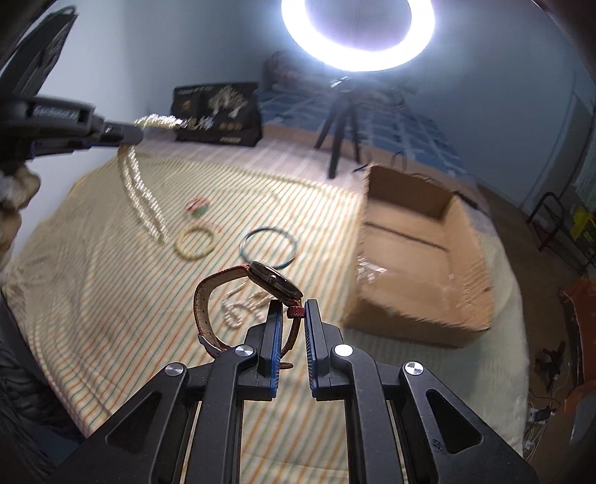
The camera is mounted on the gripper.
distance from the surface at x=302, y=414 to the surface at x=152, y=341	16.7 centimeters
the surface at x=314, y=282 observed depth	26.0 centimeters
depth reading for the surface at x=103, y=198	32.9 centimeters
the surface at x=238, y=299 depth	24.0 centimeters
